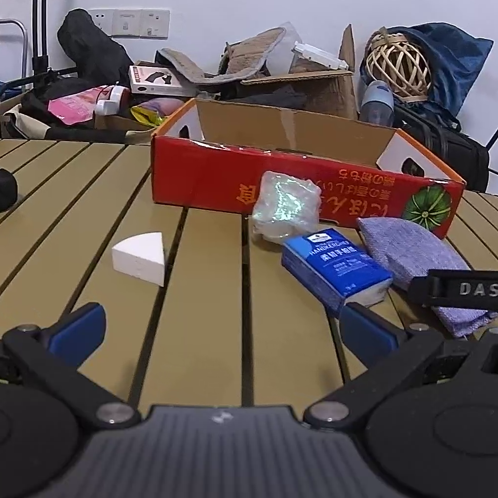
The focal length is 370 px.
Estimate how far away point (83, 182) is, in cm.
41.8
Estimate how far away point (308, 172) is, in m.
0.344
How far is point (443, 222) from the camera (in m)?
0.355
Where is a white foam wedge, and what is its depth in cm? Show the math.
Location: (138, 257)
Endpoints: (138, 234), (138, 278)
Size in the image = 278 - 234 = 44 px
Physical size ≈ 3.4 cm
Distance from the camera = focal length * physical size / size in the image = 370 * 3.4 / 44 = 28.6 cm
